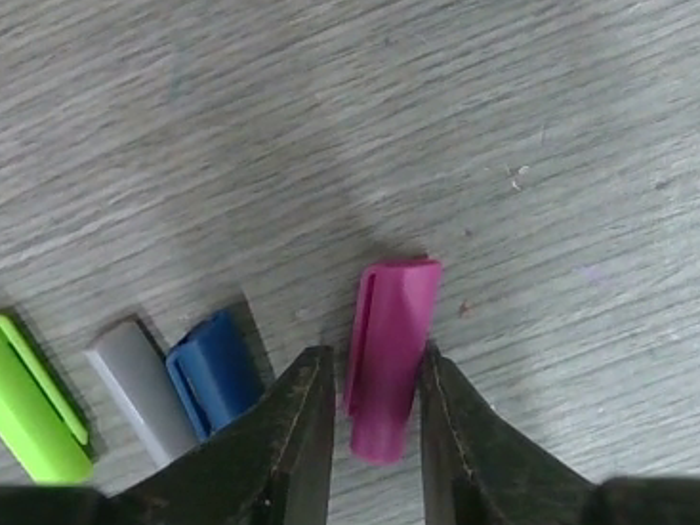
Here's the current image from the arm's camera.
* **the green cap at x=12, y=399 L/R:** Left
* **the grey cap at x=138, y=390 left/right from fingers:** Left 4.6 cm
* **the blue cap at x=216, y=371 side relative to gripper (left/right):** Left
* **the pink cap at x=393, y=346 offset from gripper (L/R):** Right 0.4 cm
